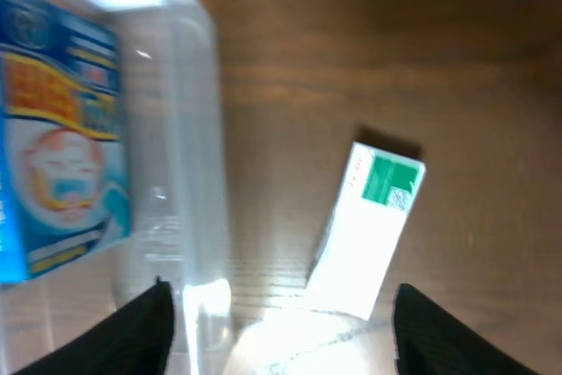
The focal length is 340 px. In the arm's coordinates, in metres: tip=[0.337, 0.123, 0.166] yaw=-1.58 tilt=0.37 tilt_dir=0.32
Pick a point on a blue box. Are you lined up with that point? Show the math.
Blue box: pixel (41, 124)
Going straight down, the gripper lands at: (312, 213)
Error right in the picture ≈ -0.164 m
Error up in the picture ≈ 0.062 m
Picture right, in the arm's axes = (cos(yaw), sin(yaw)) = (cos(-1.58), sin(-1.58)) = (-0.009, -1.000)
Picture up, in the arm's axes = (-sin(yaw), cos(yaw)) = (1.000, -0.009)
Move = error right × picture right + error up × picture up = -0.164 × (-0.009, -1.000) + 0.062 × (1.000, -0.009) = (0.063, 0.163) m
Goal = tip + move = (0.337, 0.123) + (0.063, 0.163) = (0.400, 0.286) m
Distance to move = √(0.063² + 0.163²) = 0.175 m
Lined up (within 0.02 m)? 0.175 ≥ 0.02, so no
